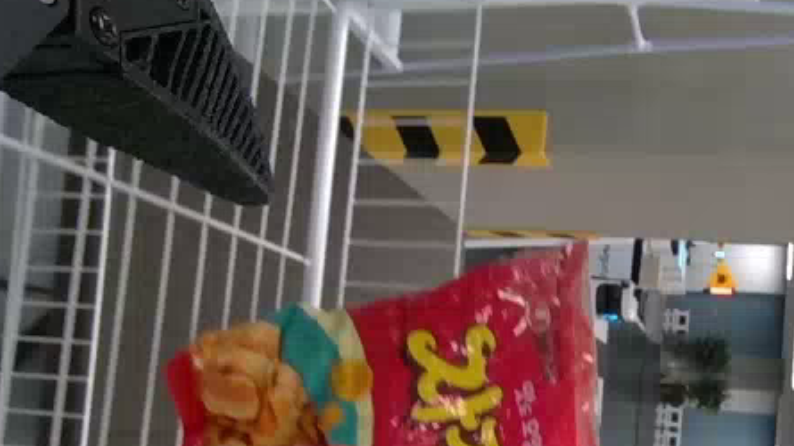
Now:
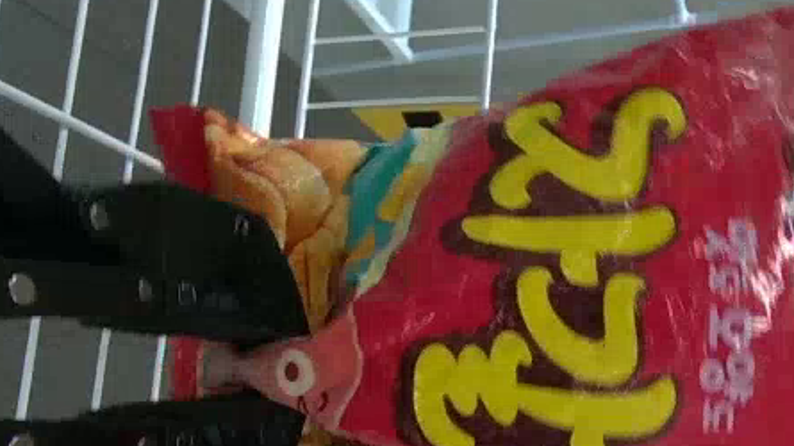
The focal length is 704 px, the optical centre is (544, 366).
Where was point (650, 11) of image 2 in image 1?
[608, 33]
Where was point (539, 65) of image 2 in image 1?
[510, 78]
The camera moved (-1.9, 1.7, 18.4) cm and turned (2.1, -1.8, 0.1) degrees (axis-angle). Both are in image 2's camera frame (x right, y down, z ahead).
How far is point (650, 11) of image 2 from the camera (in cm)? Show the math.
In image 1: (608, 33)
Lens distortion: small
With the camera's turn undone = (608, 33) rotated by (-2.1, 1.8, -0.1) degrees = (629, 63)
Disparity in y = 63 - 11 = 52 px
Pixels from centre = 63 - 366 = -303 px
Depth = (focal length * move down - pixels from centre * move ahead) / disparity = (704 * 1.7 - (-303) * 18.4) / 52 = (1196.8 - (-5575.2)) / 52 = 6772 / 52 = 130.2 cm
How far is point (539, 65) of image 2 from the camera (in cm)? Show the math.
In image 1: (510, 78)
Lens distortion: small
With the camera's turn undone = (510, 78) rotated by (-2.1, 1.8, -0.1) degrees = (532, 108)
Disparity in y = 108 - 65 = 43 px
Pixels from centre = 108 - 366 = -258 px
Depth = (focal length * move down - pixels from centre * move ahead) / disparity = (704 * 1.7 - (-258) * 18.4) / 43 = (1196.8 - (-4747.2)) / 43 = 5944 / 43 = 138.2 cm
